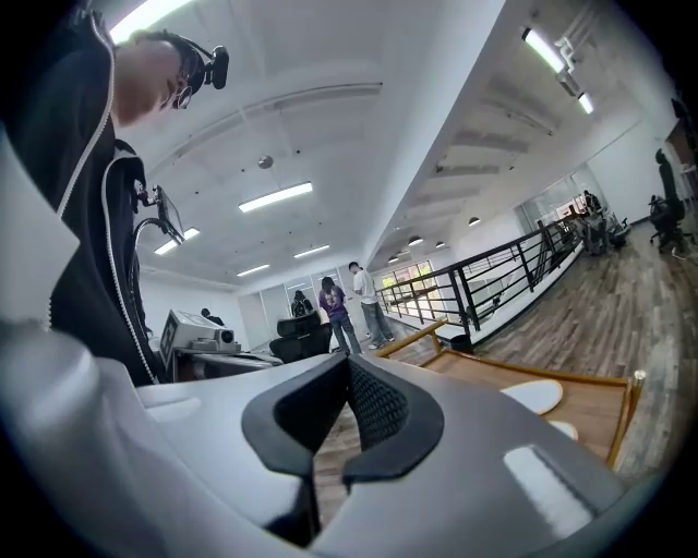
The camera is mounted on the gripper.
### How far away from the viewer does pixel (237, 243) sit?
462.2 cm

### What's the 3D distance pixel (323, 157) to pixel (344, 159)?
43.6 cm

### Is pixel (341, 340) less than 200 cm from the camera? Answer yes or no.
no

